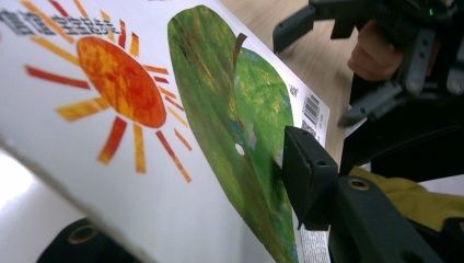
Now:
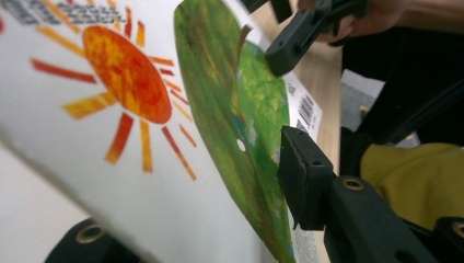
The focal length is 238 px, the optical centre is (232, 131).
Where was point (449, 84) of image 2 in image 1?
[428, 131]
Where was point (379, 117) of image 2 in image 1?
[358, 142]
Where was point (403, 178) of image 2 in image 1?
hidden
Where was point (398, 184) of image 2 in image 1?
hidden
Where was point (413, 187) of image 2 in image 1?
hidden
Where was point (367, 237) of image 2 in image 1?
on the gripper
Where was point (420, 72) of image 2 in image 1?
[409, 112]
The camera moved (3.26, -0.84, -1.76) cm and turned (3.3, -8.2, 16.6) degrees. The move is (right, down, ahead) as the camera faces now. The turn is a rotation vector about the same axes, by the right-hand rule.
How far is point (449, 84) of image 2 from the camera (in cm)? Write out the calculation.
In image 1: (428, 131)
Lens distortion: small
Without the rotation = (428, 131) rotated by (-3.3, 8.2, -16.6) degrees = (484, 76)
Disparity in x = 484 - 449 = 35 px
Pixels from centre = 484 - 232 = 252 px
Depth = (focal length * move right - pixels from centre * move ahead) / disparity = (238 * 3.26 - 252 * (-1.76)) / 35 = (775.88 - (-443.52)) / 35 = 1219.4 / 35 = 34.8 cm
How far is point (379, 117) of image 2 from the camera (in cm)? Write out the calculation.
In image 1: (358, 142)
Lens distortion: small
Without the rotation = (358, 142) rotated by (-3.3, 8.2, -16.6) degrees = (405, 112)
Disparity in x = 405 - 379 = 26 px
Pixels from centre = 405 - 232 = 173 px
Depth = (focal length * move right - pixels from centre * move ahead) / disparity = (238 * 3.26 - 173 * (-1.76)) / 26 = (775.88 - (-304.48)) / 26 = 1080.36 / 26 = 41.6 cm
